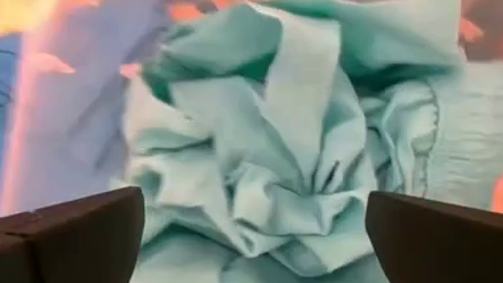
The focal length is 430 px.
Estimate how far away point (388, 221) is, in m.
0.100
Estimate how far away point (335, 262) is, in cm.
17.9
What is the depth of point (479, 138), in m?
0.195
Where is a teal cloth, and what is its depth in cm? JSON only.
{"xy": [311, 101], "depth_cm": 18.1}
